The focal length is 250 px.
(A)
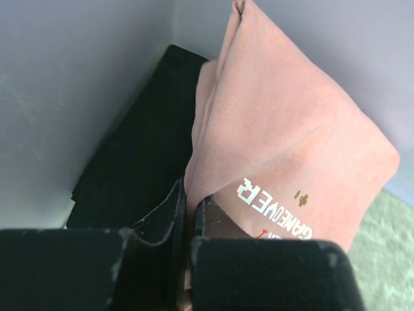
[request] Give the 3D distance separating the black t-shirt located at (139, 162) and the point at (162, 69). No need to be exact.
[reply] 99 mm
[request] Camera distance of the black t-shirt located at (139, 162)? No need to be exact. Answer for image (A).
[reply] 246 mm
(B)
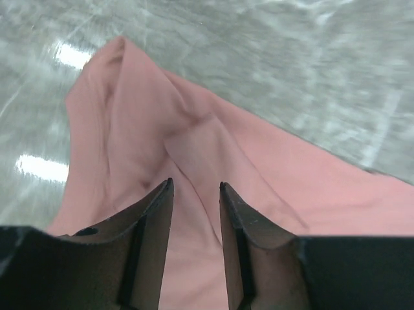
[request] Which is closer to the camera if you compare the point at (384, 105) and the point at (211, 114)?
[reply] The point at (211, 114)
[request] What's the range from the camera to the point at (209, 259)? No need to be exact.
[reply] 275 mm
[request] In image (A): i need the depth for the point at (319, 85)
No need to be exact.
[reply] 175 mm
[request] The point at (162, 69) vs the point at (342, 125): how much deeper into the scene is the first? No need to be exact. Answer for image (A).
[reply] 68 mm
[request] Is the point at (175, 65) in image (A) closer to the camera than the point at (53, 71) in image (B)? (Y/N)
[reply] N
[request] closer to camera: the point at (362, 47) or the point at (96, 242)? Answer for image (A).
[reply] The point at (96, 242)
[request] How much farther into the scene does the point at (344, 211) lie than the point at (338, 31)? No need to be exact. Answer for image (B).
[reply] 57 mm
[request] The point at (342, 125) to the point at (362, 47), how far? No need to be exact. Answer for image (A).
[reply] 56 mm
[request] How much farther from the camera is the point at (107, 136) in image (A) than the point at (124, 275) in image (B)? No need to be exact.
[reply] 179 mm
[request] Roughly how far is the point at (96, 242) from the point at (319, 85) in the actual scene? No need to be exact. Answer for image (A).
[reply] 180 mm
